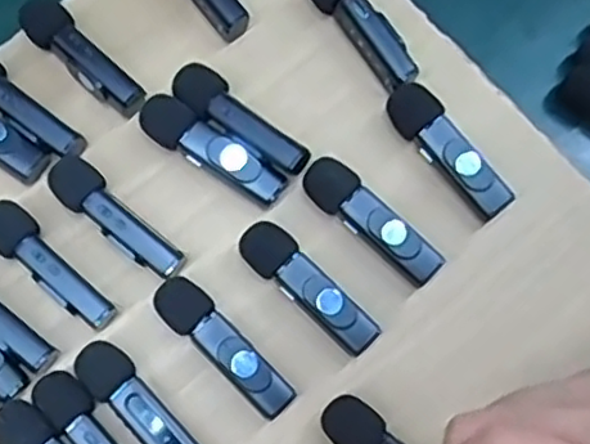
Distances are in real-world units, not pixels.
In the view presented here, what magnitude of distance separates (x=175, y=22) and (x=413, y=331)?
0.168 metres

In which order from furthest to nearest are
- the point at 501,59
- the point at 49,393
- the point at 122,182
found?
the point at 501,59, the point at 122,182, the point at 49,393

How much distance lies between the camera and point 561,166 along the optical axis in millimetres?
348

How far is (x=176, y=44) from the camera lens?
1.145 ft

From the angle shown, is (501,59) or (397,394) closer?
(397,394)

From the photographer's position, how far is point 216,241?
0.327 m

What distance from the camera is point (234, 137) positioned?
323 millimetres

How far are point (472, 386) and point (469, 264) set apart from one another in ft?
0.164

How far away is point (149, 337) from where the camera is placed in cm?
31.3

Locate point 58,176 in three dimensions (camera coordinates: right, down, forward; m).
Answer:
(-0.095, -0.018, 0.315)

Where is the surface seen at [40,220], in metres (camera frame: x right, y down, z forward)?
(-0.104, -0.001, 0.319)

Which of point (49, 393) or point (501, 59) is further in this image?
point (501, 59)

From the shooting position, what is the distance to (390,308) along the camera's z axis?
32.6 centimetres

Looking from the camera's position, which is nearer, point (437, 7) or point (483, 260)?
point (483, 260)

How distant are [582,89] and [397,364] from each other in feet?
0.555

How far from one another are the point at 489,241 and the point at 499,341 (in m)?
0.041

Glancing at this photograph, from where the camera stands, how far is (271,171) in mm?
326

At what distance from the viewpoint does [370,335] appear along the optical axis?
12.27 inches

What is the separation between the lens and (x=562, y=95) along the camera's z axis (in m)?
0.402

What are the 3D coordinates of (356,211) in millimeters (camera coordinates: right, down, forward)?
(24, -4, 326)

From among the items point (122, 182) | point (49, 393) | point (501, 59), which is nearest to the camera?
point (49, 393)

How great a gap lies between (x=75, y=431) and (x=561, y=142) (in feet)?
0.876

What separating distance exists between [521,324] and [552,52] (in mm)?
159
